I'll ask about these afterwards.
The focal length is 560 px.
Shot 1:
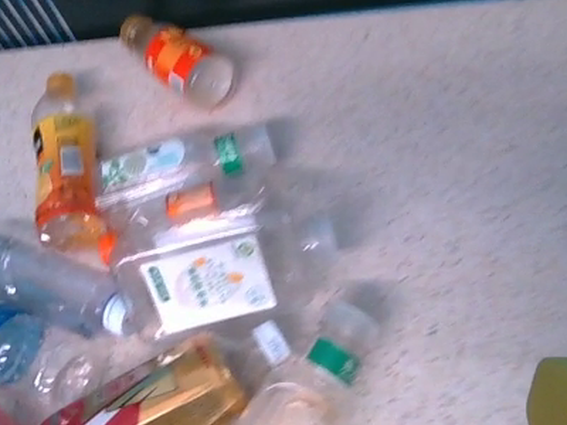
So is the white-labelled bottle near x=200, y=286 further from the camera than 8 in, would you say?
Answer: Yes.
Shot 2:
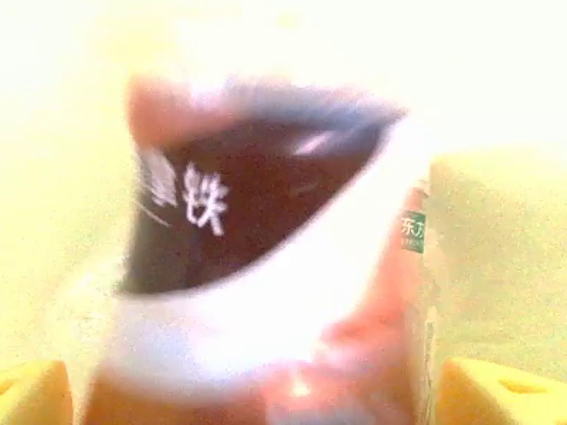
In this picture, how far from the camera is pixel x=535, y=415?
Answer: 2.9 in.
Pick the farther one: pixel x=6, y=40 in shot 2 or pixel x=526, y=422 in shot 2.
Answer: Pixel x=6, y=40 in shot 2.
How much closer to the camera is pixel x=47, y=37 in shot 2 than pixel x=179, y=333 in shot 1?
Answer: 3.4 in.
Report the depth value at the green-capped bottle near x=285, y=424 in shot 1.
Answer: 14.7 in.
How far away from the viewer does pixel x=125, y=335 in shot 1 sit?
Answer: 17.0 in.
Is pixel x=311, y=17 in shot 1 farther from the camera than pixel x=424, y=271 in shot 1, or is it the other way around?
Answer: Pixel x=311, y=17 in shot 1.
